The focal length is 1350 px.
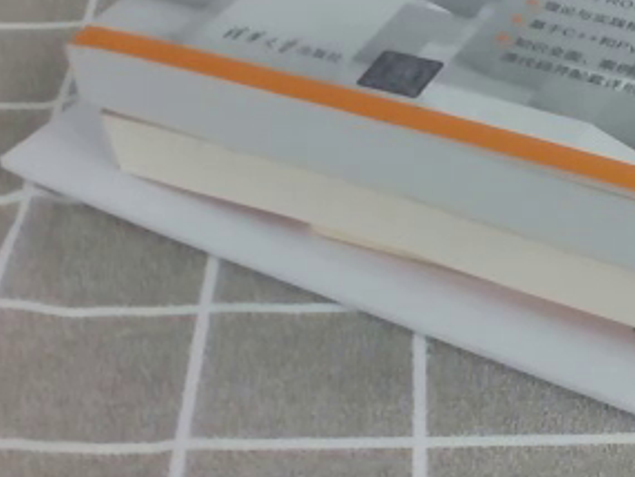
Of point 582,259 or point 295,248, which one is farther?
point 295,248

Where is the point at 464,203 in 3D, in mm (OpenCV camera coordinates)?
(30, -7, 271)

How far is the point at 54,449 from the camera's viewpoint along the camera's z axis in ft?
0.928

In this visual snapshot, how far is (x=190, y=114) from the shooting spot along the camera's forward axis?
30.1 centimetres

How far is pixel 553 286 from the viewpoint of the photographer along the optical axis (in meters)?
0.272

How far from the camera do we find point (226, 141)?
0.299 m

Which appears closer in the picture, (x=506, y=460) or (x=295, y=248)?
(x=506, y=460)

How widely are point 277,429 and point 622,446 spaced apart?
2.73 inches

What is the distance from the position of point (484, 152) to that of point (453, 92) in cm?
2.1

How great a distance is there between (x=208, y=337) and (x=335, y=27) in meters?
0.074

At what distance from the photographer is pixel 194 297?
309mm

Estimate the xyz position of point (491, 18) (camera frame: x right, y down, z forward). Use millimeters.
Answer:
(39, -49, 298)

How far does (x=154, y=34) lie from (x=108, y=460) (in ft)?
0.311

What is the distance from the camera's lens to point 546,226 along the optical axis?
0.857 feet

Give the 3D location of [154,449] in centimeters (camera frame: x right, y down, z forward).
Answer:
(-3.2, 4.2, 27.9)

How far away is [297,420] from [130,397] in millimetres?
36

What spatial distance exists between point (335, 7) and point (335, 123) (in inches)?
1.64

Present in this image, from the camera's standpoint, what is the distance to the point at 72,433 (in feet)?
0.936

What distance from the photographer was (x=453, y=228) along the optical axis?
0.279 m

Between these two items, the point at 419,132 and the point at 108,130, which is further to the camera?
the point at 108,130

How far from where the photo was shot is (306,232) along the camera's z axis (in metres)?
0.310
